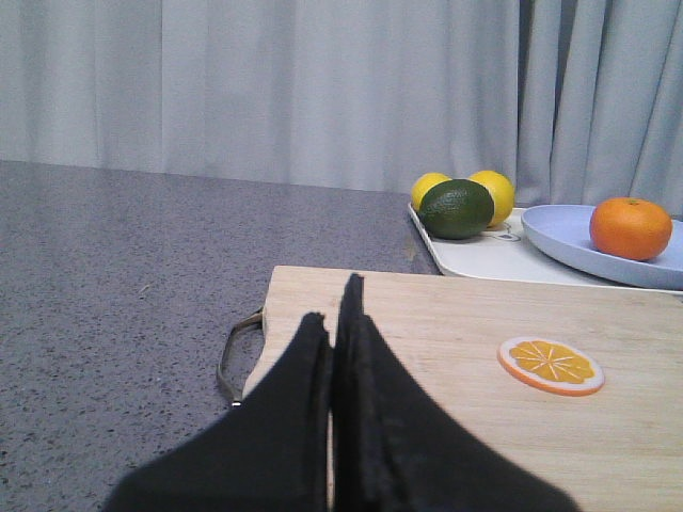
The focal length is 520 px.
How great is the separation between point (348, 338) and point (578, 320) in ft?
1.031

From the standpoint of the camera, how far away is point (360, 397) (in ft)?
0.279

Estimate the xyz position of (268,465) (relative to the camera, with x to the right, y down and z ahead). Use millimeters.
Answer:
(-9, 27, 62)

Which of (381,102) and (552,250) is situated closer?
(552,250)

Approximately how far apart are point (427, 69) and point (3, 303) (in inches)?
22.82

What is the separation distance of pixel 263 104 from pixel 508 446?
23.62 inches

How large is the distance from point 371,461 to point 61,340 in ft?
0.993

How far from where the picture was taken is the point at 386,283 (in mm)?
403

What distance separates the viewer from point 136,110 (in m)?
0.727

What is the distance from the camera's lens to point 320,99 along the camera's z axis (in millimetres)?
738

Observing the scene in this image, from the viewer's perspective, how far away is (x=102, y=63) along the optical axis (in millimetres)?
703

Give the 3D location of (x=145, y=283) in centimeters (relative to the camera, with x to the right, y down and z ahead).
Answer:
(-15.1, 3.9, 40.4)

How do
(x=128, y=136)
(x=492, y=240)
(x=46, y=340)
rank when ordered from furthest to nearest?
(x=128, y=136), (x=492, y=240), (x=46, y=340)

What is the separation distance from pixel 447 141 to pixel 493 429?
0.573 m

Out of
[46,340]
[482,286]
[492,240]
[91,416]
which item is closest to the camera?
[91,416]

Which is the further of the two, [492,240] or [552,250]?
[492,240]

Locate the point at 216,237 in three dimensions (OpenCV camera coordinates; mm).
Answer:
(-125, 5, 520)

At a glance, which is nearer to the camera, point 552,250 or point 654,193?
point 552,250

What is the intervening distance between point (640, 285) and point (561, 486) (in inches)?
12.13

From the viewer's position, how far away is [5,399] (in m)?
0.259

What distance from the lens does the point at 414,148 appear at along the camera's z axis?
0.770 m

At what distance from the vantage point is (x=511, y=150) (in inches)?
29.92

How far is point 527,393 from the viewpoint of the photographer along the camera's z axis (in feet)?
0.916
